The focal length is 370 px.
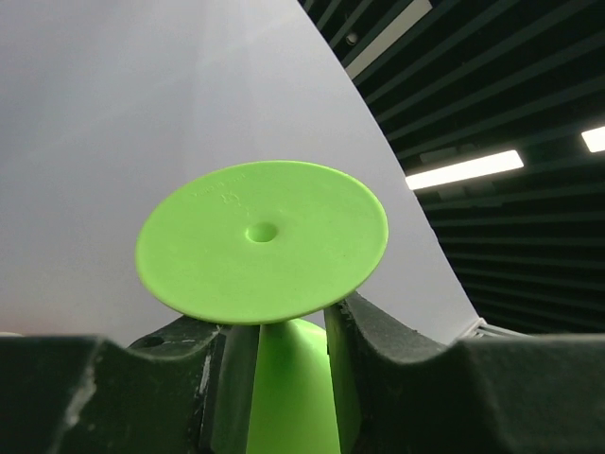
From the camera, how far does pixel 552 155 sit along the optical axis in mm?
1714

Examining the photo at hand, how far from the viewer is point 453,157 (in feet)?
7.15

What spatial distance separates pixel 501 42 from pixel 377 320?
6.060 ft

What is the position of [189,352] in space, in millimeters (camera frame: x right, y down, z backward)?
(-19, 22, -66)

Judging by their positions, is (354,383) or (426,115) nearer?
(354,383)

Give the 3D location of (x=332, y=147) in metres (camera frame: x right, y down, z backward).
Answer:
(0.071, -0.160, -0.722)

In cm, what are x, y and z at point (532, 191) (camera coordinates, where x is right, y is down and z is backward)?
(124.8, -20.0, -193.0)

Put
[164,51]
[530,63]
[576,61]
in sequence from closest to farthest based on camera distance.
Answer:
[164,51]
[576,61]
[530,63]

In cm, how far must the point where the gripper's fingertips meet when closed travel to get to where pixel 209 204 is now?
4.9

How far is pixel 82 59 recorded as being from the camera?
2.046 feet

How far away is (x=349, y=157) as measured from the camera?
0.73m

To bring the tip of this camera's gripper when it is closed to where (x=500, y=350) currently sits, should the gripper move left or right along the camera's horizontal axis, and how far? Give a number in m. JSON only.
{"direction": "right", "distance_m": 0.021}

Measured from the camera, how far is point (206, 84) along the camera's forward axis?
2.188 ft

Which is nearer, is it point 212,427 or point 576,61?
point 212,427

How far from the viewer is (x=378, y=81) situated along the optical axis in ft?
7.21

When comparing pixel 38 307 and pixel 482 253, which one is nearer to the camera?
pixel 38 307

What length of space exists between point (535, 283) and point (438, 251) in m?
1.96

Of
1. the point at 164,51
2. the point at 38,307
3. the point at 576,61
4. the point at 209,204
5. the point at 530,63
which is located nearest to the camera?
the point at 209,204

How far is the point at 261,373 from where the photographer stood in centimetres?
12.3

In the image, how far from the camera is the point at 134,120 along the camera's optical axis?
2.087ft

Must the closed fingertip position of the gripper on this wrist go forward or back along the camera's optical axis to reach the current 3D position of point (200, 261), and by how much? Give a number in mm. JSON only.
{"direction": "back", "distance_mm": 52}

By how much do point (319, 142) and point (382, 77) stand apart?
1678 mm

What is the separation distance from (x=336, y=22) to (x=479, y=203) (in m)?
1.41

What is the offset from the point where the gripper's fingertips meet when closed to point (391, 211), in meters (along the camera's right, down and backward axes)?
(0.198, -0.056, -0.607)

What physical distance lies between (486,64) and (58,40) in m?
1.69

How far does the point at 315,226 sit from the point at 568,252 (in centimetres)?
241.3

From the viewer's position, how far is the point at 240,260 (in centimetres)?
9.7
